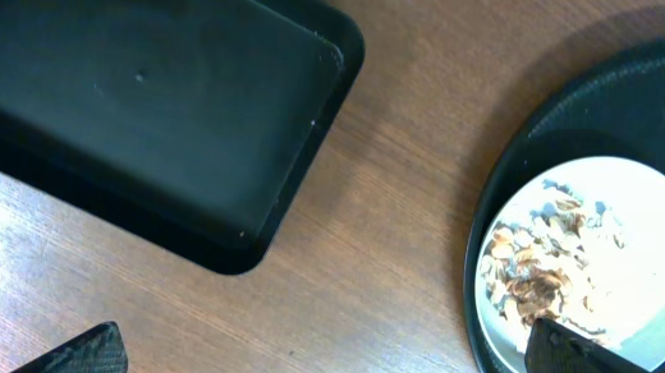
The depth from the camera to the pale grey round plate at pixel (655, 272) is 33.5 cm.
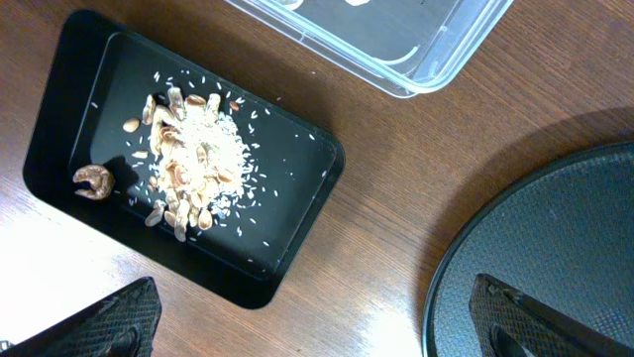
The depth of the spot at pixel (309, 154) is 30.9 cm.
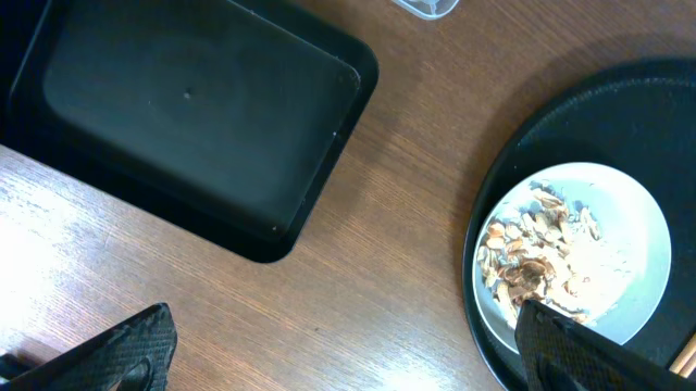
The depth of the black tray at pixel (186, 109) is 29.3 cm.
